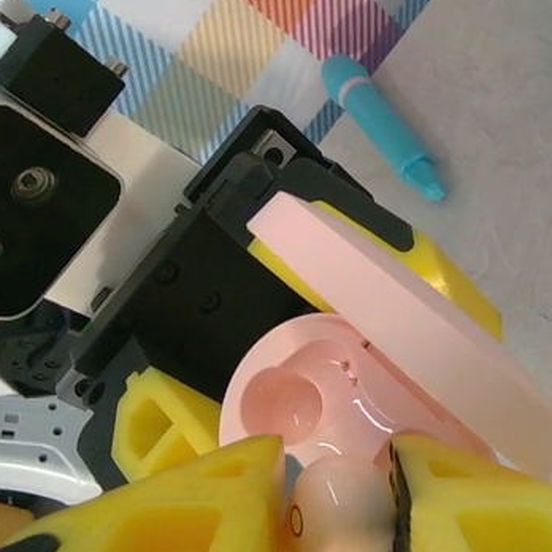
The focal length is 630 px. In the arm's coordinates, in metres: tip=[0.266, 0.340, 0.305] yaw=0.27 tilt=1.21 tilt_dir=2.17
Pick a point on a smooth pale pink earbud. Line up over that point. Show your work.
Smooth pale pink earbud: at (338, 530)
Spot straight below the gripper: (338, 467)
Error right in the image ≈ 0.007 m
Error up in the image ≈ -0.011 m
Image right, in the arm's axes = (cos(yaw), sin(yaw)) = (cos(0.27), sin(0.27)) = (0.964, 0.267)
Image up, in the arm's axes = (-sin(yaw), cos(yaw)) = (-0.267, 0.964)
Move = error right · image right + error up · image up = 0.007 · (0.964, 0.267) + (-0.011) · (-0.267, 0.964) = (0.010, -0.009) m
New position = tip + move = (0.266, 0.340) + (0.010, -0.009) = (0.276, 0.331) m
Length of the move = √(0.010² + (-0.009)²) = 0.013 m
Lined up before the move (within 0.02 m)? 0.013 < 0.02, so yes
